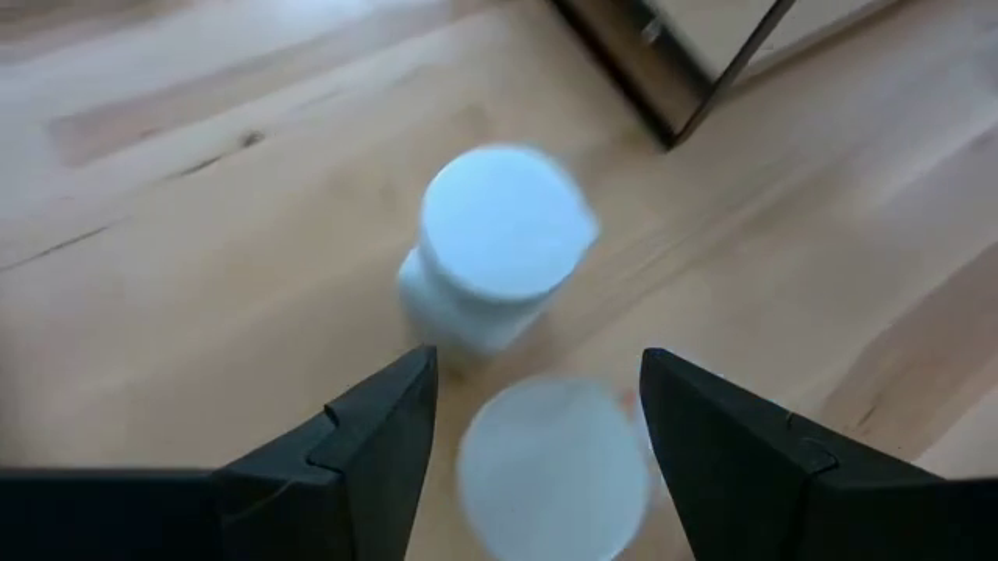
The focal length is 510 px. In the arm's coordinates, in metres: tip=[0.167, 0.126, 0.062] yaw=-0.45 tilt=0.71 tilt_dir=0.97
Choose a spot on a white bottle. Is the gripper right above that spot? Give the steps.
White bottle: pixel (499, 256)
Going straight down, the gripper lands at: (505, 410)
Offset right in the picture ≈ -0.010 m
Offset up in the picture ≈ 0.026 m
Picture right, in the arm's axes = (cos(yaw), sin(yaw)) = (cos(-0.45), sin(-0.45)) = (0.900, -0.435)
Picture up, in the arm's axes = (-sin(yaw), cos(yaw)) = (0.435, 0.900)
Move = offset right * picture right + offset up * picture up = -0.010 * (0.900, -0.435) + 0.026 * (0.435, 0.900) = (0.002, 0.028) m
Goal = tip + move = (0.167, 0.126) + (0.002, 0.028) = (0.169, 0.154) m
Distance to move = sqrt(0.002^2 + 0.028^2) = 0.028 m
Lined up (within 0.02 m)? 0.028 >= 0.02, so no
